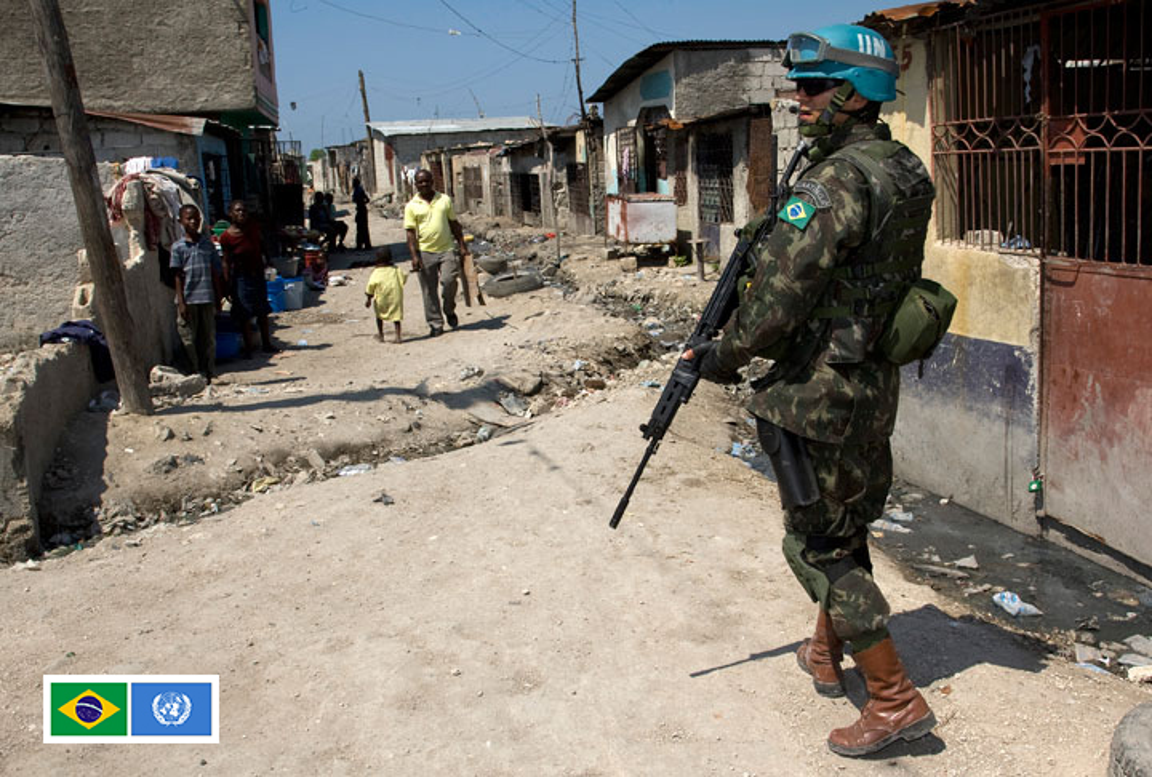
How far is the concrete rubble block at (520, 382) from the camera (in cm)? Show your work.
Edge pixels: (496, 380), (544, 383)
Real span ≈ 37.0 cm
Span in pixels = sqrt((544 - 496)^2 + (383 - 380)^2) = 48 px
Focal length ≈ 980 px
Depth = focal length * real span / span in pixels = 980 * 37.0 / 48 = 755.4 cm
